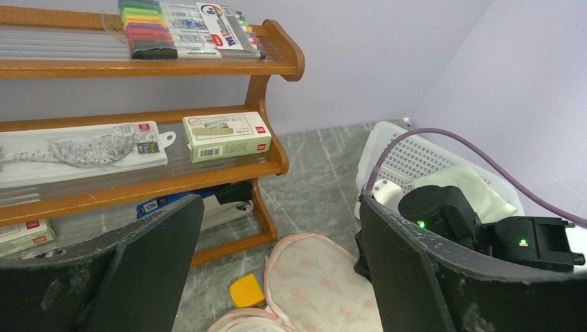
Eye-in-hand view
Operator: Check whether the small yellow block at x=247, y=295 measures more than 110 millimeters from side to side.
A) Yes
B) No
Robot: B) No
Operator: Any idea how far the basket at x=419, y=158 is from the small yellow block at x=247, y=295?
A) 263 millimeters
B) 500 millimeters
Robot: B) 500 millimeters
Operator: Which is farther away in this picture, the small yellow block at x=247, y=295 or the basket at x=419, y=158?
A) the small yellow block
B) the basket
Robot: B) the basket
